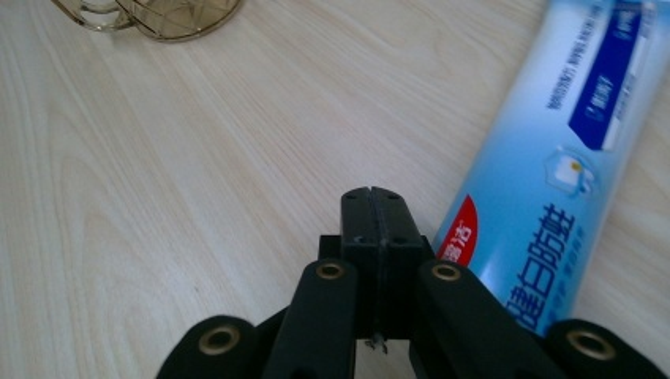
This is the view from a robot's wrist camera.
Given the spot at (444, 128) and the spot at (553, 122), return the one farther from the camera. The spot at (444, 128)
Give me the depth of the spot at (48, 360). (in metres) 0.122 metres
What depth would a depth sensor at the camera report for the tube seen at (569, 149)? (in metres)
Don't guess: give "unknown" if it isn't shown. 0.110 metres
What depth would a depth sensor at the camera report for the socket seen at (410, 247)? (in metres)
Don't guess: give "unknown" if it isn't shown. unknown
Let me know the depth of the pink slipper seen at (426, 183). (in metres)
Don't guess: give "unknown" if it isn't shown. unknown
